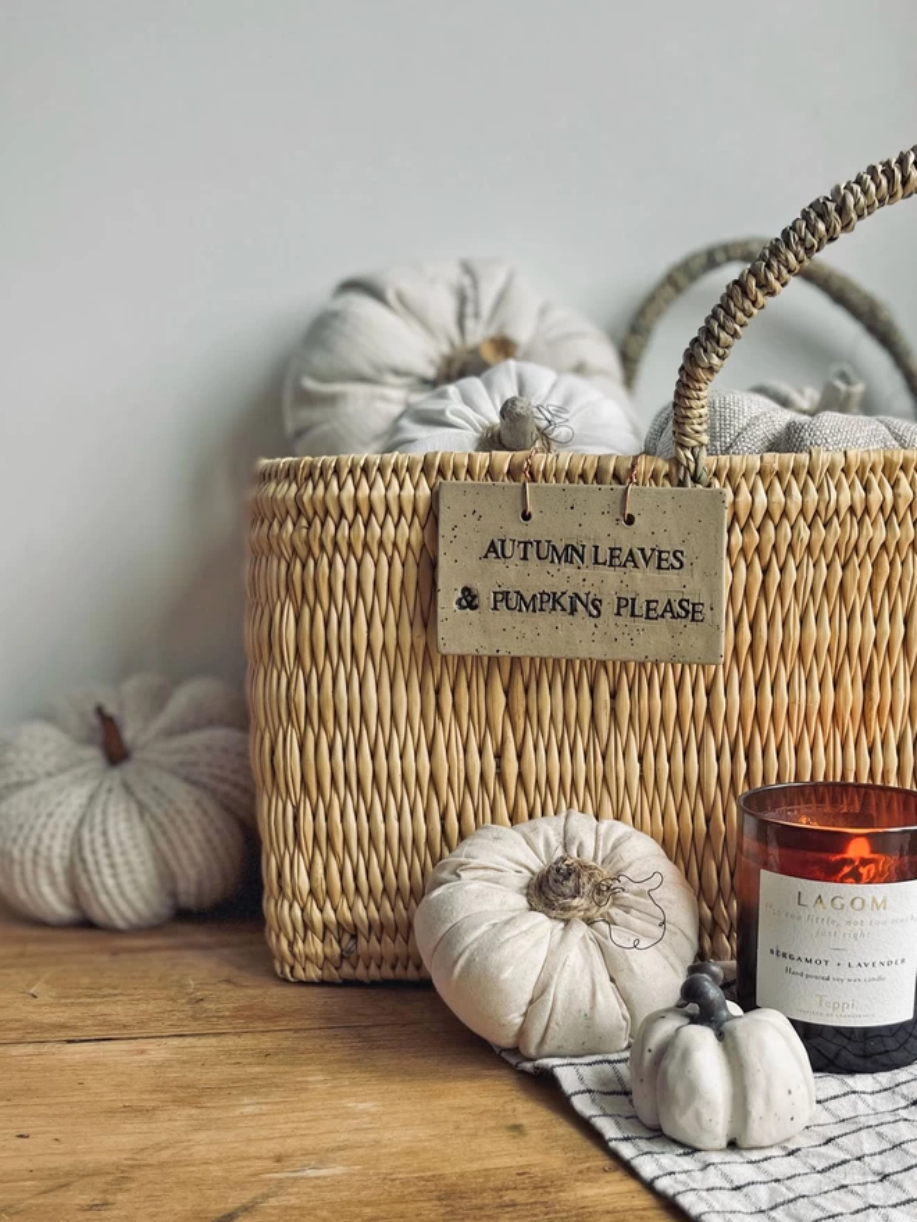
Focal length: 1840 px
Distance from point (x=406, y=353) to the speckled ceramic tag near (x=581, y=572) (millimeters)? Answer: 203mm
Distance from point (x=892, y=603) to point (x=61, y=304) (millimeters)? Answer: 412mm
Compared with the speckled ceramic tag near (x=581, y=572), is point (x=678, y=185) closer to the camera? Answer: No
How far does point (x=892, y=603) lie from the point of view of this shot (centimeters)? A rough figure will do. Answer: 66cm
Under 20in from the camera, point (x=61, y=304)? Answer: No
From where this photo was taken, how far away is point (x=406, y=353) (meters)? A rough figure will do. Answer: 0.81m
